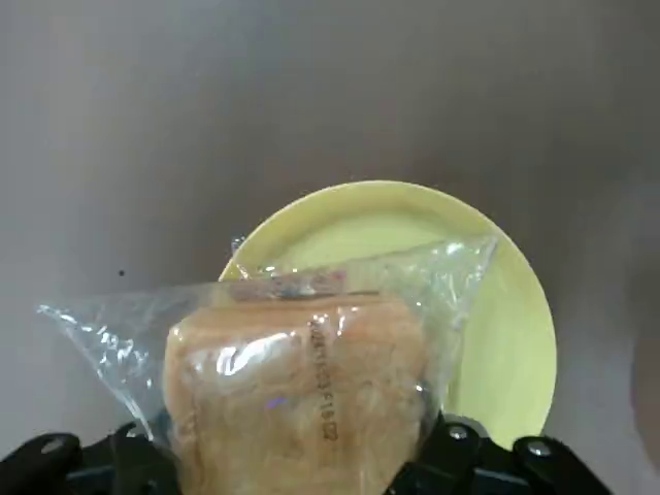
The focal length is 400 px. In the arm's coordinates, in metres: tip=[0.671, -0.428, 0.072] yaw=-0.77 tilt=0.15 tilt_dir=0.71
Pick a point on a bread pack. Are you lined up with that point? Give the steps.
Bread pack: at (298, 377)
Spot straight below the gripper: (310, 382)
Offset right in the image ~ -0.001 m
Offset up in the image ~ 0.014 m
Image right, in the arm's axes = (cos(yaw), sin(yaw)) = (cos(-0.77), sin(-0.77)) = (0.718, -0.696)
Image up, in the arm's axes = (-sin(yaw), cos(yaw)) = (0.696, 0.718)
Move = offset right * image right + offset up * image up = -0.001 * (0.718, -0.696) + 0.014 * (0.696, 0.718) = (0.009, 0.011) m
Goal = tip + move = (0.671, -0.428) + (0.009, 0.011) = (0.680, -0.417) m
Distance to move = sqrt(0.009**2 + 0.011**2) = 0.014 m
Lined up (within 0.02 m)? 0.014 < 0.02, so yes
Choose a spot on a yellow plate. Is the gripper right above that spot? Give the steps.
Yellow plate: at (494, 339)
Spot straight below the gripper: (310, 382)
Offset right in the image ~ 0.098 m
Offset up in the image ~ 0.003 m
Image right, in the arm's axes = (cos(yaw), sin(yaw)) = (cos(-0.77), sin(-0.77)) = (0.718, -0.696)
Image up, in the arm's axes = (-sin(yaw), cos(yaw)) = (0.696, 0.718)
Move = offset right * image right + offset up * image up = 0.098 * (0.718, -0.696) + 0.003 * (0.696, 0.718) = (0.072, -0.066) m
Goal = tip + move = (0.671, -0.428) + (0.072, -0.066) = (0.743, -0.494) m
Distance to move = sqrt(0.072**2 + (-0.066)**2) = 0.098 m
Lined up (within 0.02 m)? 0.098 >= 0.02, so no
